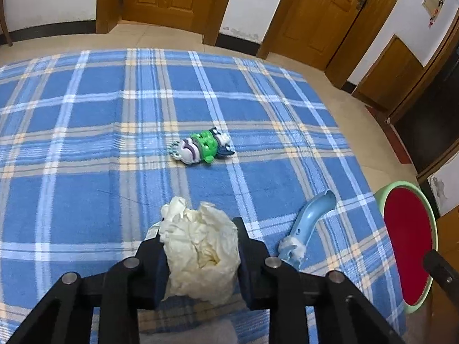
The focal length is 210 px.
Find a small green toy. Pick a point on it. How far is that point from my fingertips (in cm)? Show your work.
Where the fingertips would meet: at (205, 223), depth: about 13.1 cm
Small green toy: at (204, 146), depth: about 16.2 cm
Forward = object depth - fingertip depth = 16.2 - 13.1 = 3.1 cm
Right of the fingertips: about 0.0 cm
Down from the fingertips: about -5.2 cm
Total distance = sqrt(forward^2 + right^2 + down^2) = sqrt(3.1^2 + 0.0^2 + (-5.2)^2) = 6.1 cm
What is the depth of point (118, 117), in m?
0.180
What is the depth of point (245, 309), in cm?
11.8
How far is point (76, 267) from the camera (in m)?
0.108
